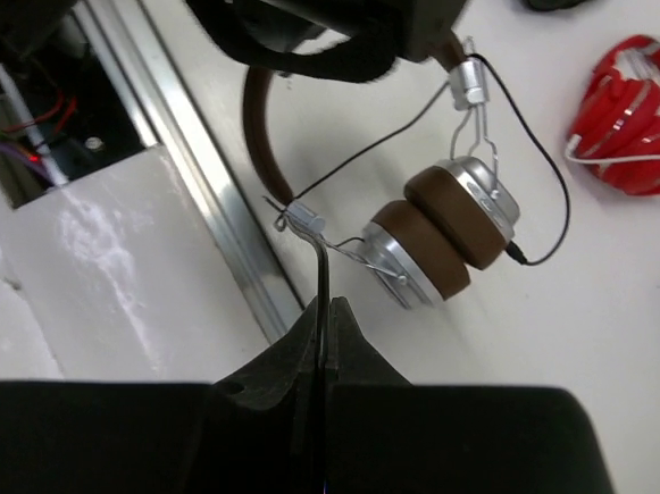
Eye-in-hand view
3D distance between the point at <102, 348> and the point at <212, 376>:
0.09 m
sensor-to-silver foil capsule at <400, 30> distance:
no silver foil capsule visible
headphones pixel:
<451, 236>
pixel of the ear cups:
<428, 252>
